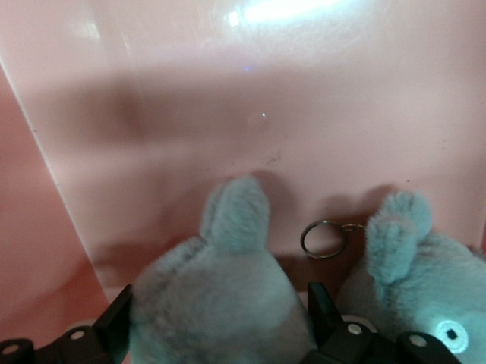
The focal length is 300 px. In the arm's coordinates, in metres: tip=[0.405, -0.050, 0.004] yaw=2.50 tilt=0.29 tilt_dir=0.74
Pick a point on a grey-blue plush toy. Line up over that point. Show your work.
Grey-blue plush toy: at (227, 262)
Spot straight below the gripper: (226, 282)
Gap right in the picture ≈ 0.005 m
Gap up in the picture ≈ 0.043 m
Picture right, in the arm's axes = (cos(yaw), sin(yaw)) = (cos(2.50), sin(2.50)) = (-0.801, 0.598)
Picture up, in the arm's axes = (-sin(yaw), cos(yaw)) = (-0.598, -0.801)
Move = gap right × picture right + gap up × picture up = 0.005 × (-0.801, 0.598) + 0.043 × (-0.598, -0.801) = (-0.030, -0.031) m
Target = tip + move = (0.405, -0.050) + (-0.030, -0.031) = (0.375, -0.081) m
Length of the move = √((-0.030)² + (-0.031)²) = 0.043 m
Lined up before the move (within 0.02 m)? 0.043 ≥ 0.02, so no
